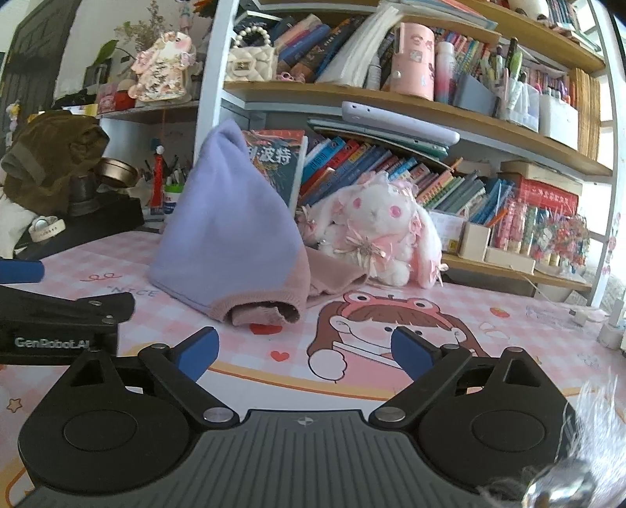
What distance separates the spot at <370, 32> from the camera (m)?
About 0.401m.
Which is the closer of the two, the spot at <223, 418> or the spot at <341, 331>?
The spot at <223, 418>.
Checking: how far is the spot at <341, 331> from the spot at <501, 133> (m)?
About 0.511m.
Find the depth of the spot at <316, 150>. Use m.
About 0.568m.
Does the spot at <166, 78> fall at a range of less than 1m from the camera? True or false?
True.
Give me the depth of the spot at <501, 133>. Use m.
About 0.450m.
